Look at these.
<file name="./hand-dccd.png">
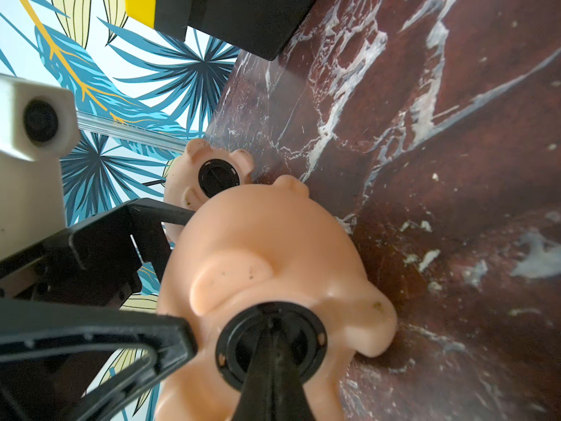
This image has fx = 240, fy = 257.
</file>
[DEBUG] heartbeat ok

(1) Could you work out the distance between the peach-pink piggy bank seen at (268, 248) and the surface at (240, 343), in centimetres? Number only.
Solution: 4
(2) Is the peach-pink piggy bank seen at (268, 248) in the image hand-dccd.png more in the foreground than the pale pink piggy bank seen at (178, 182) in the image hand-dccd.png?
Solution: yes
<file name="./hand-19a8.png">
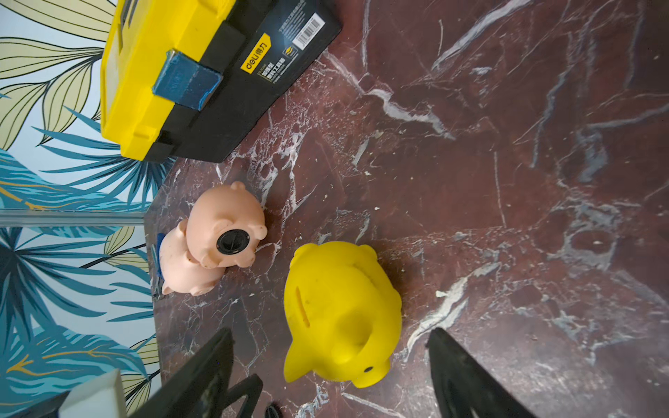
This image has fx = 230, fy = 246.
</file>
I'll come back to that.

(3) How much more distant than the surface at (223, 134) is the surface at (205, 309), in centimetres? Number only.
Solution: 9
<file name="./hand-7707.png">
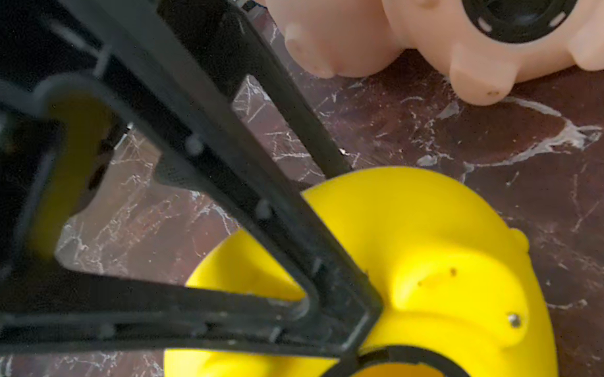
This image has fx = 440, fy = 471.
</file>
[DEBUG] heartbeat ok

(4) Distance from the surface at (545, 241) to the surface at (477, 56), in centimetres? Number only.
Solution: 8
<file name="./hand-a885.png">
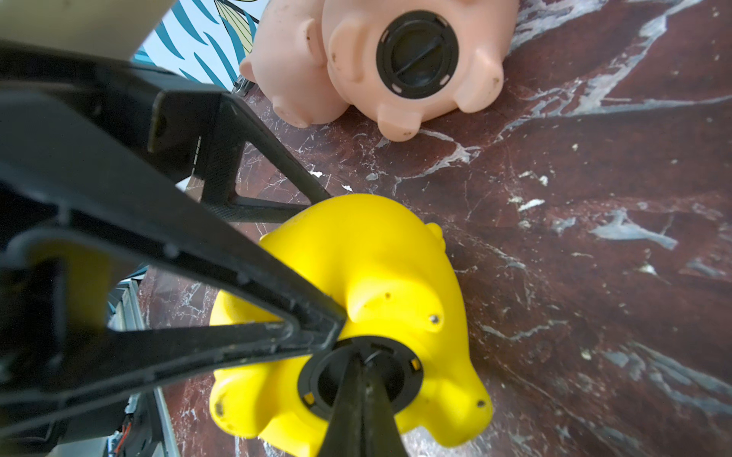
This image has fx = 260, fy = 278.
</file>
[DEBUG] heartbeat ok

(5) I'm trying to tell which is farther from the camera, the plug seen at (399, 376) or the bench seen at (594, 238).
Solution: bench
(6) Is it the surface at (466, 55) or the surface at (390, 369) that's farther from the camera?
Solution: surface at (466, 55)
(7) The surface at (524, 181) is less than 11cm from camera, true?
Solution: no
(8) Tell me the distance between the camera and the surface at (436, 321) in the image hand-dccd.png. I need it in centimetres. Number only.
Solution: 10
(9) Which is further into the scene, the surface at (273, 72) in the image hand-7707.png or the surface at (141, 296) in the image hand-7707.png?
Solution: surface at (273, 72) in the image hand-7707.png
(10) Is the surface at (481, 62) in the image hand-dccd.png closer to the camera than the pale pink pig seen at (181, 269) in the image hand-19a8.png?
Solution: yes
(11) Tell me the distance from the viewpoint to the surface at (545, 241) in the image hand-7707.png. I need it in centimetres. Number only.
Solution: 17
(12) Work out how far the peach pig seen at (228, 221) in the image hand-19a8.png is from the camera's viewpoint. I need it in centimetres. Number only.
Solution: 30
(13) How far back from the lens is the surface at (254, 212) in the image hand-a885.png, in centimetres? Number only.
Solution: 15
